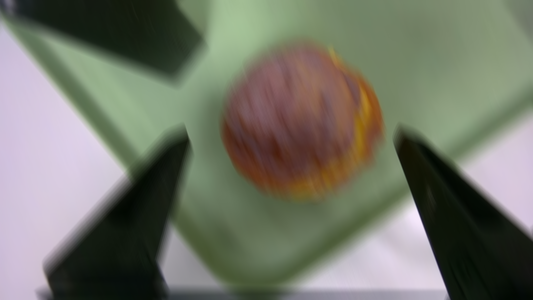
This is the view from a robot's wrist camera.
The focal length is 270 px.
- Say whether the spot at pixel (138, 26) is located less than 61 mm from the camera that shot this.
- Nope
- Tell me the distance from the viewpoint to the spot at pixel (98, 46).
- 89 mm
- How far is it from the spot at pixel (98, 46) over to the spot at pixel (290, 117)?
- 70 mm
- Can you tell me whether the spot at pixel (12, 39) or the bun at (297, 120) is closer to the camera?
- The bun at (297, 120)
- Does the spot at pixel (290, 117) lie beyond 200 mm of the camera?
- Nope
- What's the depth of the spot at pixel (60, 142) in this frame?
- 171 mm
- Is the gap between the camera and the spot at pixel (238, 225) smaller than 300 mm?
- Yep
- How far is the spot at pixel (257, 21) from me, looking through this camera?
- 156 mm
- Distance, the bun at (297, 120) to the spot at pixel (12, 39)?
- 189 mm
